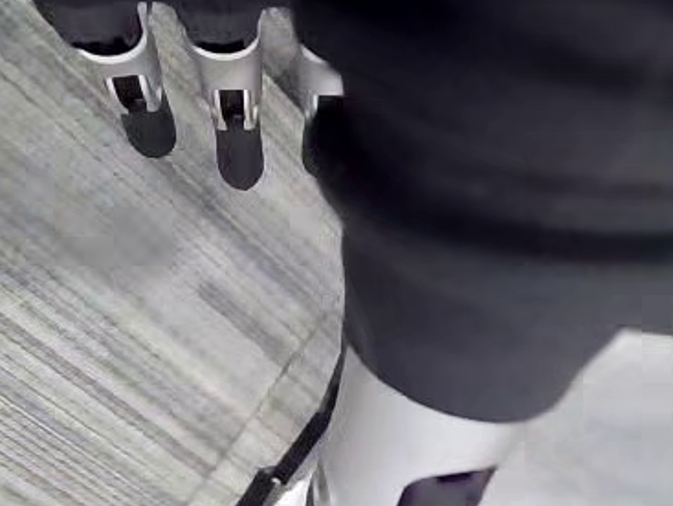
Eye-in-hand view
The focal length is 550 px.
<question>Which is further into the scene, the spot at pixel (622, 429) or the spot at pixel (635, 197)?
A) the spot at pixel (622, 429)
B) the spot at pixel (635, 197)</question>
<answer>A) the spot at pixel (622, 429)</answer>
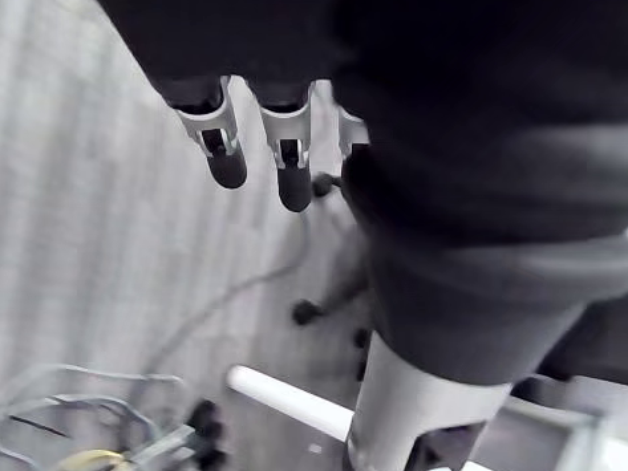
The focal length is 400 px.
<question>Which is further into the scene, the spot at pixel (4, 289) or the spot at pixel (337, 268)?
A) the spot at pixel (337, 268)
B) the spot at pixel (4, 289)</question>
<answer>A) the spot at pixel (337, 268)</answer>
